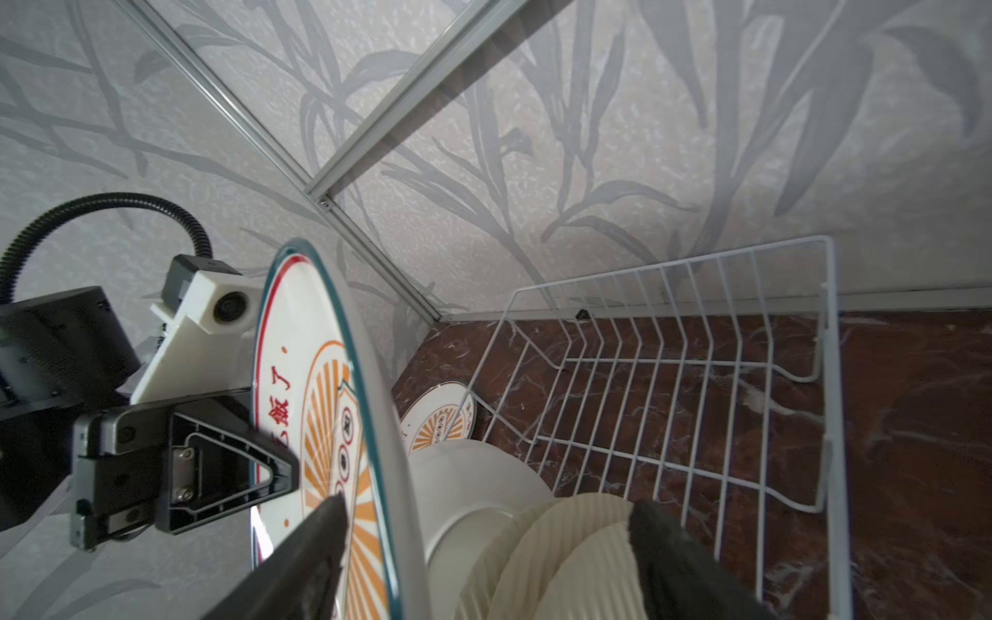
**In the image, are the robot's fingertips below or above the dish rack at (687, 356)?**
Below.

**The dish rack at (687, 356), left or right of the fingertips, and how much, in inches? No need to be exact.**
9 in right.

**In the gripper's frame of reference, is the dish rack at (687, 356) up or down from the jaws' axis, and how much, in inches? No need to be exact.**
5 in down.

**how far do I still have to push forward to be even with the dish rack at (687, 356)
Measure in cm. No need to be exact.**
28 cm.

